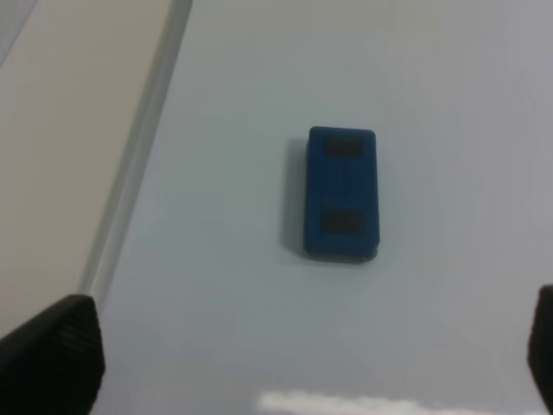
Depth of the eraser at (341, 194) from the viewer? 380 millimeters
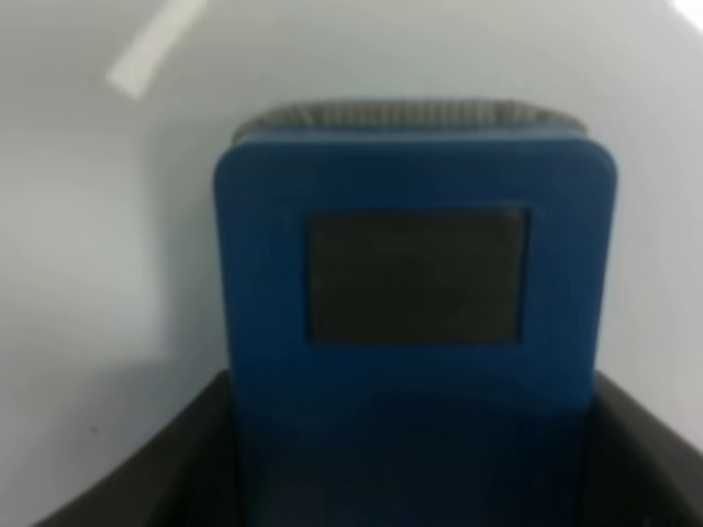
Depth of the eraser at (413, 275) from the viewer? 91 millimeters
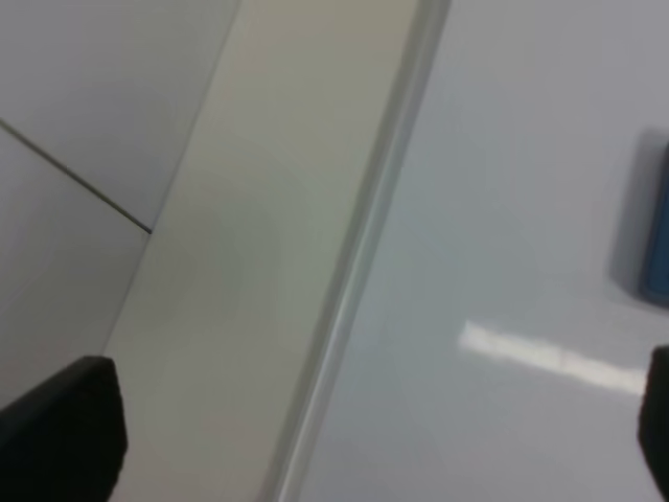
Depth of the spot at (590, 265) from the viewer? 380 millimeters
